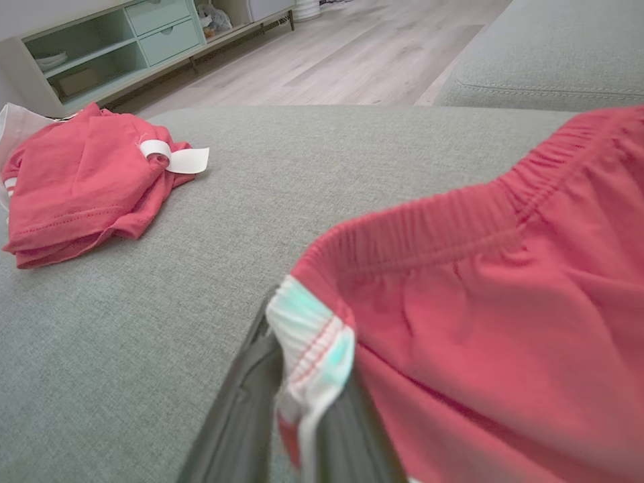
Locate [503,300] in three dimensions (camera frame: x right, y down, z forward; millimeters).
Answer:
(69, 23, 130)

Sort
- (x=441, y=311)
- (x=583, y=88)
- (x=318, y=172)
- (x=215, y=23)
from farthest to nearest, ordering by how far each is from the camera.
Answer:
(x=215, y=23) > (x=583, y=88) > (x=318, y=172) > (x=441, y=311)

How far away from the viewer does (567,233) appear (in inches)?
5.91

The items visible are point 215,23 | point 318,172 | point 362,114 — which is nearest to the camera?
point 318,172

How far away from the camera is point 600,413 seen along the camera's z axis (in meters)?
0.102

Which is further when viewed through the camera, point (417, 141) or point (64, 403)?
point (417, 141)

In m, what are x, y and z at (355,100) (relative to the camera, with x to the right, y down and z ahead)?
(0.128, -0.555, 1.376)

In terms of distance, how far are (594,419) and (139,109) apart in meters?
2.282

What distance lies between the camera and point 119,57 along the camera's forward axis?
1.857m

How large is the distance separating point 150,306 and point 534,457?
17.8 centimetres

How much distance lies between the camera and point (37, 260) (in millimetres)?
219

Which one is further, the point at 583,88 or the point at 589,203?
the point at 583,88

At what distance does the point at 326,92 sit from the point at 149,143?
138.4 cm

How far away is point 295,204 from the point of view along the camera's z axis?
21.4 centimetres

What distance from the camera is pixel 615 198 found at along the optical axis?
0.523 feet

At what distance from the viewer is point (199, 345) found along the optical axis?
0.147 m

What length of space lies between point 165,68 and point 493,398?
88.41 inches

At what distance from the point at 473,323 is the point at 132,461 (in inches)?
5.60

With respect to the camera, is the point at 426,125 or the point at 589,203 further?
the point at 426,125

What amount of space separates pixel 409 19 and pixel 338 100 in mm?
1304

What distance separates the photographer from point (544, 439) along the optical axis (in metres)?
0.103

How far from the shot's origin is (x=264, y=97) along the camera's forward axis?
63.46 inches

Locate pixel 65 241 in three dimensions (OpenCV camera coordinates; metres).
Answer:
(-0.178, -0.001, 0.213)
